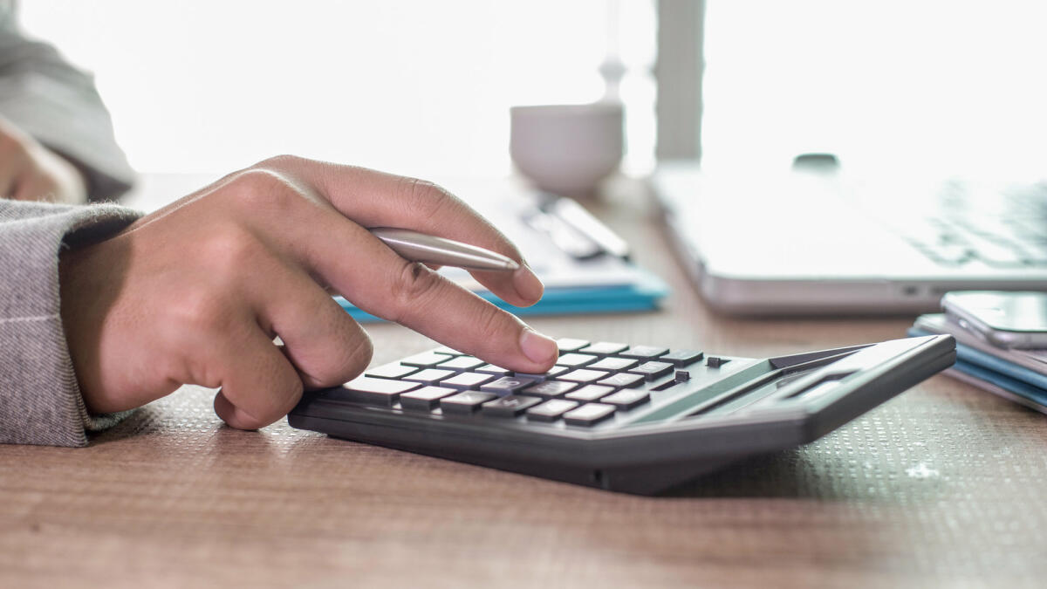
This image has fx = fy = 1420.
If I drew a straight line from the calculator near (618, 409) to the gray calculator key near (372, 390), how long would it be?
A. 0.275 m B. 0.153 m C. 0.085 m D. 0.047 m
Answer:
C
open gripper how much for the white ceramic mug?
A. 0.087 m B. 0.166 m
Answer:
A
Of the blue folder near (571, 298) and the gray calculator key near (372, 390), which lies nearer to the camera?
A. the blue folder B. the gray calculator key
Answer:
B
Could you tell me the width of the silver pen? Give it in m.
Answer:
0.009 m
